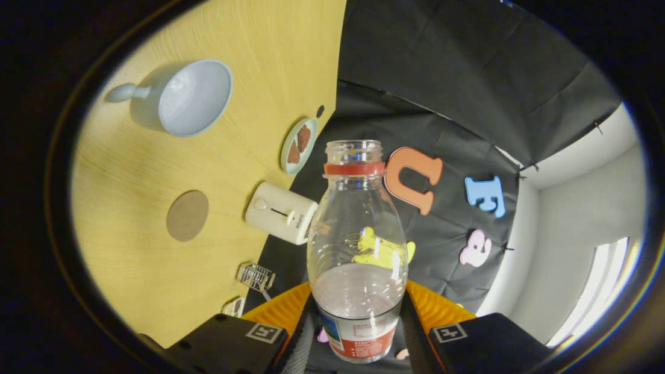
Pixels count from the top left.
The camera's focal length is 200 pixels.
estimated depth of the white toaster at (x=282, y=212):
43.7 cm
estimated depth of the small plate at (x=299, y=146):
57.2 cm
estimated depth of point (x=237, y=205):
39.9 cm
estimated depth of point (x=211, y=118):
13.1 cm
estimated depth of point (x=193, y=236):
26.8 cm
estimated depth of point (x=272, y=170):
50.8 cm
